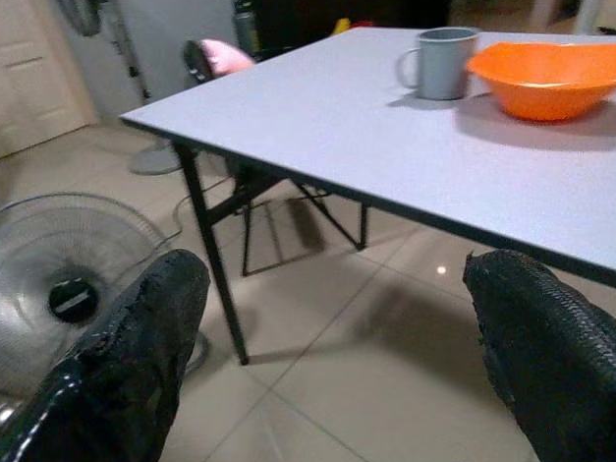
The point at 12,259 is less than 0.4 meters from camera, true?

no

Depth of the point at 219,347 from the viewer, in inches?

The camera is 42.3 inches from the point at 219,347.

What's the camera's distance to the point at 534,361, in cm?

It's 7.2 centimeters away.

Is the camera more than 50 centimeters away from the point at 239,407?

yes

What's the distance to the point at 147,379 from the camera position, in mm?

The camera is 66 millimeters from the point at 147,379.

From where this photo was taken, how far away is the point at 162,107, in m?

0.668 meters from the camera.

